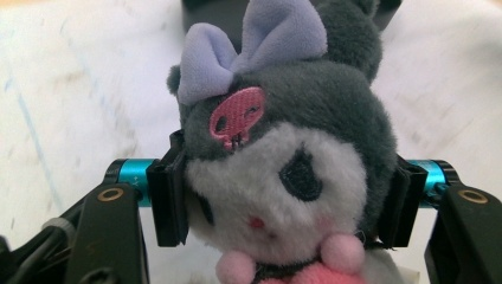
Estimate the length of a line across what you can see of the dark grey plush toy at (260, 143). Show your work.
Actual size ≈ 6.4 cm
Edge pixels: (186, 146), (393, 138)
Size in pixels = √((393 - 186)² + (146 - 138)²) = 207 px
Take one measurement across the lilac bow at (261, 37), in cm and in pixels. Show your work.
Actual size ≈ 4.5 cm
Edge pixels: (180, 69), (318, 15)
Size in pixels = √((318 - 180)² + (69 - 15)²) = 148 px
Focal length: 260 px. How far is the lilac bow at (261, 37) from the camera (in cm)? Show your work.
Depth = focal length · actual size / size in pixels = 260 · 4.5 / 148 = 7.9 cm
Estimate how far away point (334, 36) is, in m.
0.076
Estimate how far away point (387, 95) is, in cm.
27.2
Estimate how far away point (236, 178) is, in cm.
7.5
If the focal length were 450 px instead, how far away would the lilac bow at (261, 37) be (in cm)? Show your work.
Depth = focal length · actual size / size in pixels = 450 · 4.5 / 148 = 13.7 cm
